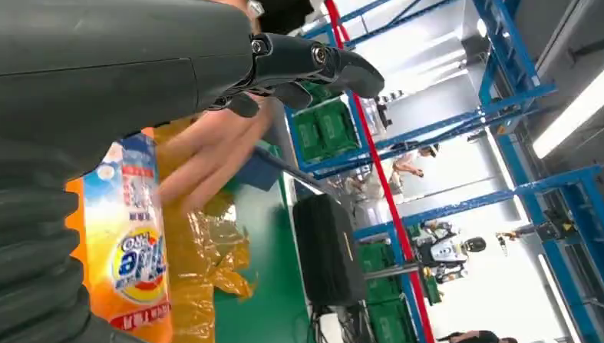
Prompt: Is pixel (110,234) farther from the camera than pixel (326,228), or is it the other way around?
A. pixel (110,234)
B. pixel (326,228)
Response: B. pixel (326,228)

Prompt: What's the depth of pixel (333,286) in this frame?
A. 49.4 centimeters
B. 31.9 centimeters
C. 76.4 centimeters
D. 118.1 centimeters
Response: C. 76.4 centimeters

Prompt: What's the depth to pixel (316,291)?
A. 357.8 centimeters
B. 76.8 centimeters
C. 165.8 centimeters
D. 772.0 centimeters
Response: B. 76.8 centimeters

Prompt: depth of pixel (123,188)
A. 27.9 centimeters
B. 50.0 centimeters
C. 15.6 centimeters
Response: A. 27.9 centimeters

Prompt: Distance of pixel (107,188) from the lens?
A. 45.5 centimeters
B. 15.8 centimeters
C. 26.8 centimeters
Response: C. 26.8 centimeters

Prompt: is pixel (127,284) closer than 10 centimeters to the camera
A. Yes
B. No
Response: B. No

